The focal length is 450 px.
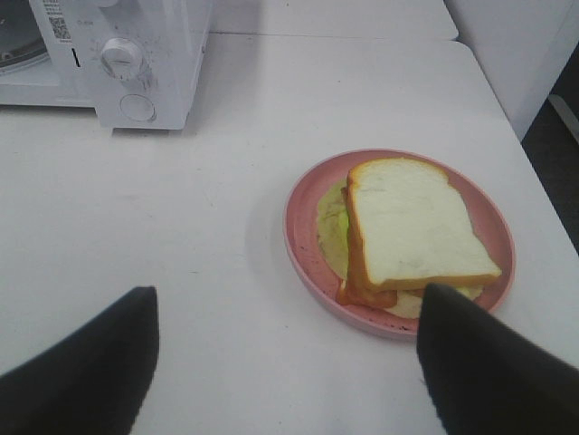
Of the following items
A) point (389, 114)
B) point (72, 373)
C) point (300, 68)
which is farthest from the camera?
point (300, 68)

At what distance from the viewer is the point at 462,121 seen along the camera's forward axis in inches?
22.55

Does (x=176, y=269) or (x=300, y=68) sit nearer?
(x=176, y=269)

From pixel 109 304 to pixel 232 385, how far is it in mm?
128

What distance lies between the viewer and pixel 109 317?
9.6 cm

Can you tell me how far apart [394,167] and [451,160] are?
12.7 centimetres

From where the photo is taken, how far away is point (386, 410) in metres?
0.337

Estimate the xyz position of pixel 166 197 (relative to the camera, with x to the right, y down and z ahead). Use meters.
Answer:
(-0.127, -0.003, 0.468)

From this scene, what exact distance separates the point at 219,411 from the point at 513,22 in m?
0.564

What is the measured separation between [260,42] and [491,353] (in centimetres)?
65.7

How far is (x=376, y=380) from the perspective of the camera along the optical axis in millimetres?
351

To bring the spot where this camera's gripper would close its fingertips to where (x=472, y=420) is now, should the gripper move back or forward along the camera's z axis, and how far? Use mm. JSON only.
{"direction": "back", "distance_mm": 27}

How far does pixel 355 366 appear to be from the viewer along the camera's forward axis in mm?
358

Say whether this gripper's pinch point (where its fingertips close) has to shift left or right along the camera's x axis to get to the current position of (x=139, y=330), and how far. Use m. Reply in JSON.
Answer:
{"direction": "left", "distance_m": 0.034}

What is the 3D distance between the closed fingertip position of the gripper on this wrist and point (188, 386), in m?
0.259

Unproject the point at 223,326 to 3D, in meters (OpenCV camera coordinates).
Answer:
(-0.054, 0.105, 0.375)

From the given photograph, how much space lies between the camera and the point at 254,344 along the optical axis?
1.201ft

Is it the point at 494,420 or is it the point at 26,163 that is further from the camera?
the point at 26,163

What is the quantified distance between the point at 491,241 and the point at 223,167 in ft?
0.924

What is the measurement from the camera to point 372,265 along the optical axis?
35.7cm

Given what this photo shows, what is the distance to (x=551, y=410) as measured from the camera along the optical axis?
0.067 m

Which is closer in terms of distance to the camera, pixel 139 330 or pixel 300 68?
pixel 139 330

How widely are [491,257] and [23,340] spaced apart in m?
0.402

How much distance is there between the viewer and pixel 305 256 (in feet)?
1.369

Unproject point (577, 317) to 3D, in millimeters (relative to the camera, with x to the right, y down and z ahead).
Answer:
(251, 102, 397)

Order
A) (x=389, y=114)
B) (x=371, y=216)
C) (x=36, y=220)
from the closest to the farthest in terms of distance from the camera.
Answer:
(x=371, y=216) < (x=36, y=220) < (x=389, y=114)

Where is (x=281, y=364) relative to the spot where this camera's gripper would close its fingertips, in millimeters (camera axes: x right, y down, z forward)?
(-6, 98, 236)
